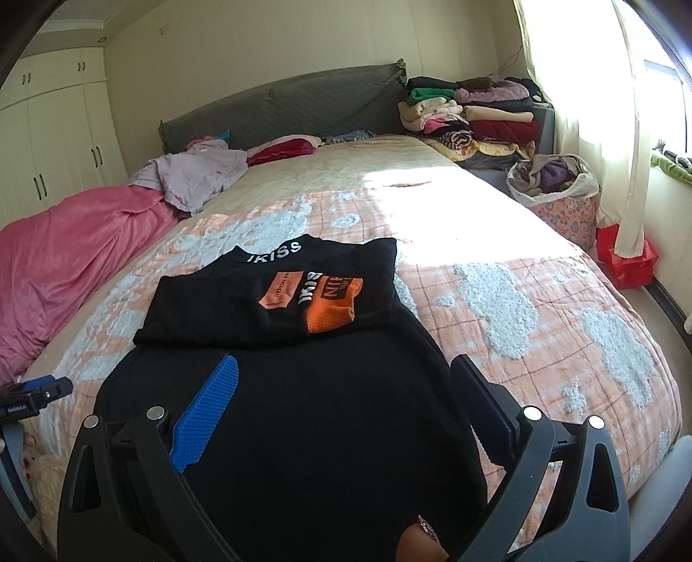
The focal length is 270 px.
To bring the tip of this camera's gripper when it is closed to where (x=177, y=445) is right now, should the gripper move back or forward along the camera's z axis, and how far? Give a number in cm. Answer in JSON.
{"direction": "back", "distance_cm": 7.3}

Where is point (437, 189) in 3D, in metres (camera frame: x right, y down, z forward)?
(0.235, -0.235, 0.610)

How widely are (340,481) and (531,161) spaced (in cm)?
170.5

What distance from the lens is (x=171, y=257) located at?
1.806ft

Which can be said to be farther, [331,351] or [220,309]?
[220,309]

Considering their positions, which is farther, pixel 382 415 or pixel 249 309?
pixel 249 309

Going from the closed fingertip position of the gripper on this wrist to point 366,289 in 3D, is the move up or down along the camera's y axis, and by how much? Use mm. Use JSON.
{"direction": "up", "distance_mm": 30}

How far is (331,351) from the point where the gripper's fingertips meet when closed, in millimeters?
125

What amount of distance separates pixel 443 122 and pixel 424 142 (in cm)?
17.8

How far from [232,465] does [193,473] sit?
1.65 inches

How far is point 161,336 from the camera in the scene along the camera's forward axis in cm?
27.9

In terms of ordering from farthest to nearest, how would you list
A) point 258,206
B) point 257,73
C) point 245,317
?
point 257,73 > point 258,206 > point 245,317

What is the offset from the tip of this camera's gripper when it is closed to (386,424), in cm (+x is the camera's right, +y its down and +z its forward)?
(3.2, 7.2, 5.4)

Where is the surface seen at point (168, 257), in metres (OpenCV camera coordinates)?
(-0.435, -0.064, 0.552)

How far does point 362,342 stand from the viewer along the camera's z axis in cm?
25.3

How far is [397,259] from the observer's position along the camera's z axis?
0.377 m

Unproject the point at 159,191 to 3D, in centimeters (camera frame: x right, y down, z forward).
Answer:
(-69.4, -34.7, 78.2)

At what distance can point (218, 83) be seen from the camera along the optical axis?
1638 millimetres

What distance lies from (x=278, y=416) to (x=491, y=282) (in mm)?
283

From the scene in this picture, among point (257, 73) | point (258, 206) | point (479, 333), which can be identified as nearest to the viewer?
point (479, 333)

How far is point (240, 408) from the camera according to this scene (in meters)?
0.209

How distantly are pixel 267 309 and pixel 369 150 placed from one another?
114.7 cm

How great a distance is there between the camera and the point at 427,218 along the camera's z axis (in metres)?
0.479

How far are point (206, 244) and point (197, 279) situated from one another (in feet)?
0.687

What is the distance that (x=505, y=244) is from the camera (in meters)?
0.367

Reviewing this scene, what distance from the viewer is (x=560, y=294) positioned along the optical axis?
255 mm

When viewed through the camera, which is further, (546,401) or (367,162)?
(367,162)
